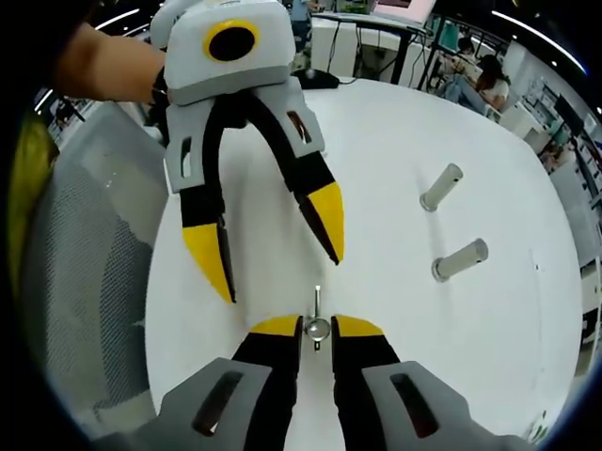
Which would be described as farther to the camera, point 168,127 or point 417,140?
point 417,140

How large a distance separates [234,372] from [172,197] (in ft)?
0.761

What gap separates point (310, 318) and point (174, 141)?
0.163 metres

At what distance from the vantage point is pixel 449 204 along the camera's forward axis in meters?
0.212

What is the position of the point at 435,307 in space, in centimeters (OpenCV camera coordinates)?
(12.4, 7.7, 15.8)

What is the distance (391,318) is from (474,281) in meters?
0.121

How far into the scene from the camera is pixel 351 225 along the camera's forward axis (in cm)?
19.5

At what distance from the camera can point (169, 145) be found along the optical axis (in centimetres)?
8.9

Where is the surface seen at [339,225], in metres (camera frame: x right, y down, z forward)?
(0.018, -0.002, 0.118)

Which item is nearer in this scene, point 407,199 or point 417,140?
point 407,199

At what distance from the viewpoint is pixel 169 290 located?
158 millimetres

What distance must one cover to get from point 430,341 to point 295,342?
15.0 cm

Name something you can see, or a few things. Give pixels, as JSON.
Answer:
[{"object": "thin cotter pin", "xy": [316, 302]}]

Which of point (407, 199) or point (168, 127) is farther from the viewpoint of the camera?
point (407, 199)

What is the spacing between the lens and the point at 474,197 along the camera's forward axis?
0.221 m

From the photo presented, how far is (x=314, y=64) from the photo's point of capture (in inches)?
55.11

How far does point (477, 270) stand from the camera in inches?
6.82

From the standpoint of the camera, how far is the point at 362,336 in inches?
3.24
